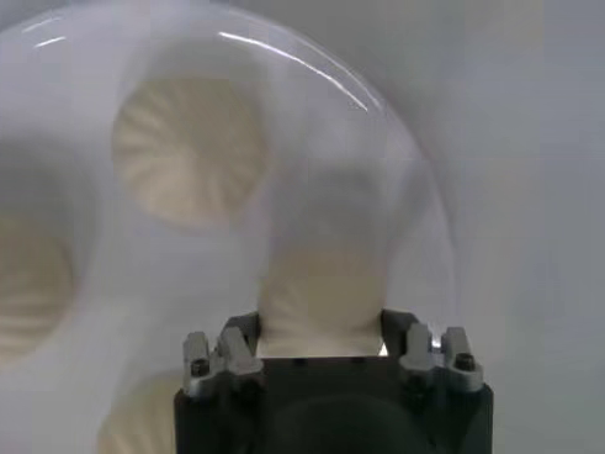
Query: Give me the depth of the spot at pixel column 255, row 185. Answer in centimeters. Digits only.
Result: 23.8
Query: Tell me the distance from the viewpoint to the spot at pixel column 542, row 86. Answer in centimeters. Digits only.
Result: 27.5
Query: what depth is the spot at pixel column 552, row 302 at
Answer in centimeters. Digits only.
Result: 28.7
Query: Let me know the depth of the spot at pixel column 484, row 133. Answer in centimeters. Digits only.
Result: 27.1
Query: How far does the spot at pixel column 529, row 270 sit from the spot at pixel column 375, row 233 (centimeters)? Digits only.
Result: 12.2
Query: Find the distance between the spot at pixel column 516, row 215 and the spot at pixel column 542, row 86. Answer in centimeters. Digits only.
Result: 9.0
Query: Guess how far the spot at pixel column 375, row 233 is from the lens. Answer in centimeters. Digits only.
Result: 25.2
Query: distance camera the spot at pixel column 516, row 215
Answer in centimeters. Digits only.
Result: 27.8
